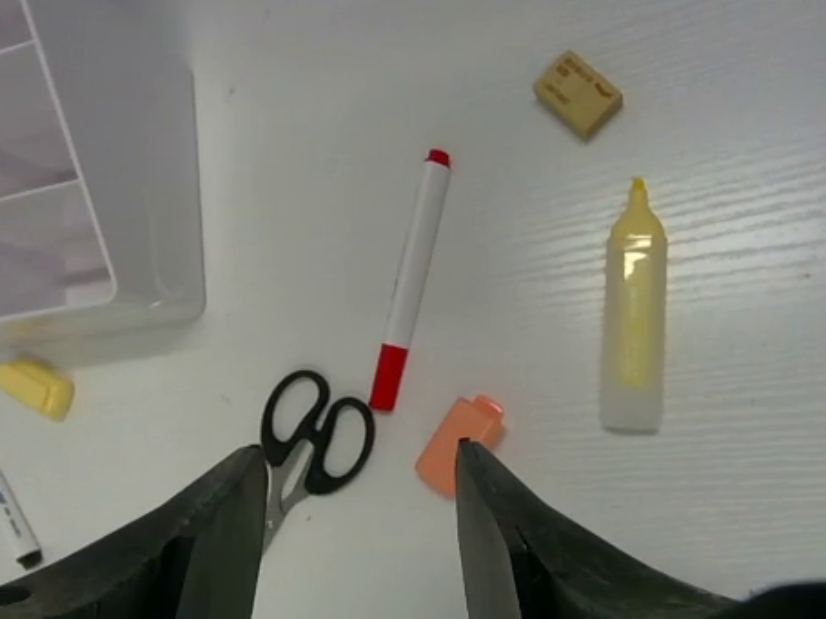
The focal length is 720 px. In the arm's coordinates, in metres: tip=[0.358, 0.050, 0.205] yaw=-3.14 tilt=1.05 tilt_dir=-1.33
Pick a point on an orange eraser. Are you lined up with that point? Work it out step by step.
Orange eraser: pixel (472, 420)
Where the gripper would land if lowered straight down: (531, 460)
Offset right in the picture ≈ -0.022 m
Offset up in the picture ≈ 0.017 m
Picture right, in the arm's axes = (cos(yaw), sin(yaw)) = (cos(-3.14), sin(-3.14)) = (-1.000, -0.002)
Picture up, in the arm's axes = (-sin(yaw), cos(yaw)) = (0.002, -1.000)
Move = offset right * picture right + offset up * picture up = -0.022 * (-1.000, -0.002) + 0.017 * (0.002, -1.000) = (0.022, -0.017) m
Goal = tip + move = (0.358, 0.050) + (0.022, -0.017) = (0.380, 0.033) m
Length of the move = sqrt(0.022^2 + (-0.017)^2) = 0.028 m
Lined up (within 0.02 m)? 0.028 >= 0.02, so no
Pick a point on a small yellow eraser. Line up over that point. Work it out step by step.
Small yellow eraser: pixel (581, 97)
Where the gripper would land if lowered straight down: (531, 460)
Offset right in the picture ≈ 0.031 m
Offset up in the picture ≈ 0.153 m
Picture right, in the arm's axes = (cos(yaw), sin(yaw)) = (cos(-3.14), sin(-3.14)) = (-1.000, -0.002)
Picture up, in the arm's axes = (-sin(yaw), cos(yaw)) = (0.002, -1.000)
Move = offset right * picture right + offset up * picture up = 0.031 * (-1.000, -0.002) + 0.153 * (0.002, -1.000) = (-0.031, -0.153) m
Goal = tip + move = (0.358, 0.050) + (-0.031, -0.153) = (0.327, -0.103) m
Length of the move = sqrt((-0.031)^2 + (-0.153)^2) = 0.156 m
Already lined up (within 0.02 m)? 0.156 >= 0.02, so no
